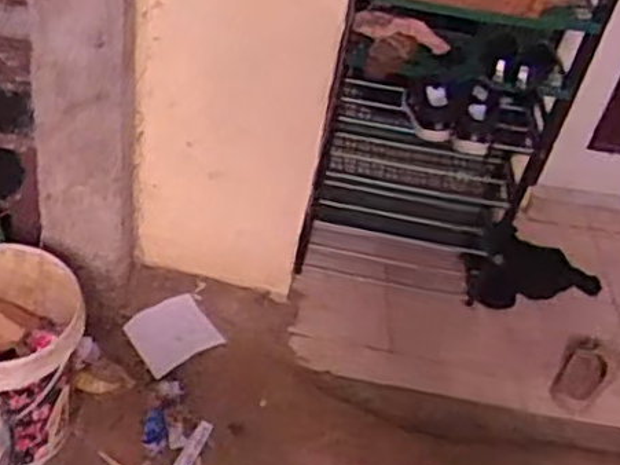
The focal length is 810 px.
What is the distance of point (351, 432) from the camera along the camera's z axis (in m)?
1.816

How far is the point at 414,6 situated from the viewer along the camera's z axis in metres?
1.899

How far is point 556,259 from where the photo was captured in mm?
2397

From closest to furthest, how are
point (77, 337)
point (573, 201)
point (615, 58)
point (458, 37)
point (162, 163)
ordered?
1. point (77, 337)
2. point (162, 163)
3. point (458, 37)
4. point (615, 58)
5. point (573, 201)

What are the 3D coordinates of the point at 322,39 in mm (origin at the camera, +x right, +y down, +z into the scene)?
(22, -406, 1701)

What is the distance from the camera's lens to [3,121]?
163.7 centimetres

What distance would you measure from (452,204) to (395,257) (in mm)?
203

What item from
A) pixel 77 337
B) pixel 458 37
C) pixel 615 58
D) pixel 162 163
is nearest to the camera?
pixel 77 337

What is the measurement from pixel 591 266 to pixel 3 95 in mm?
1741

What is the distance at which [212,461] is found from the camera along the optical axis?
1710 mm

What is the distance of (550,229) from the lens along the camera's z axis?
252.1 centimetres

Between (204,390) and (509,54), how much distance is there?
3.807 ft

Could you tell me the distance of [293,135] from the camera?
1.866m

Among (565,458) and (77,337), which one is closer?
(77,337)

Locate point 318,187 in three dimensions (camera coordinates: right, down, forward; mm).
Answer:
(14, -117, 2112)

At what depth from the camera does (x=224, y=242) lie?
6.576 feet

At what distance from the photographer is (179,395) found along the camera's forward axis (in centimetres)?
178.6

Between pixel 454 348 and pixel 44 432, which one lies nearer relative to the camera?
pixel 44 432

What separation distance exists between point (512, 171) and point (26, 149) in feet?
4.040

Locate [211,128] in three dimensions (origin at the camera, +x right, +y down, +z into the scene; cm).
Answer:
(-22.5, -23.4, 179.5)

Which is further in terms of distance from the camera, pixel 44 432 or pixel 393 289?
pixel 393 289

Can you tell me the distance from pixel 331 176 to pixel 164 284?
1.672 ft

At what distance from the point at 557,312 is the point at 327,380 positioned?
716 millimetres
